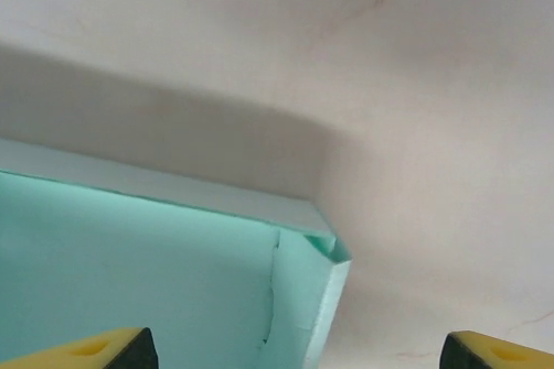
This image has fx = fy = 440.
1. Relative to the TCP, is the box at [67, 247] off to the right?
No.
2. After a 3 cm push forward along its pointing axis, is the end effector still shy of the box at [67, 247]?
Yes.
